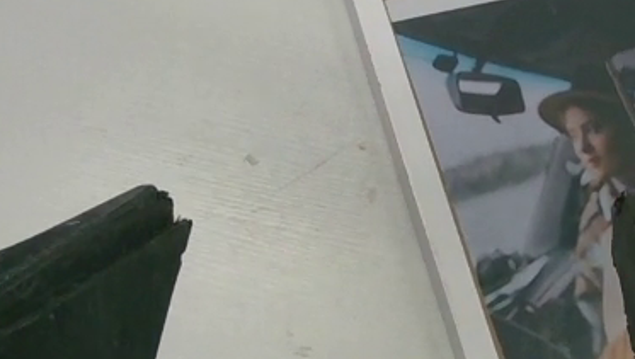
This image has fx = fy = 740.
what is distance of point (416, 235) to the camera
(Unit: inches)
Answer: 18.7
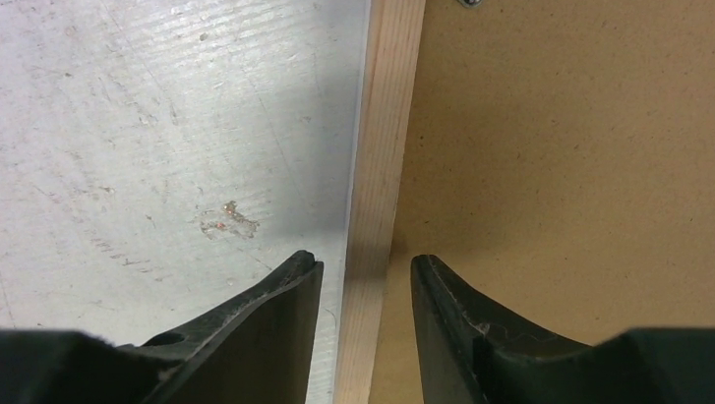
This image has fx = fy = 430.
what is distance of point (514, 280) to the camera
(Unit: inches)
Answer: 6.9
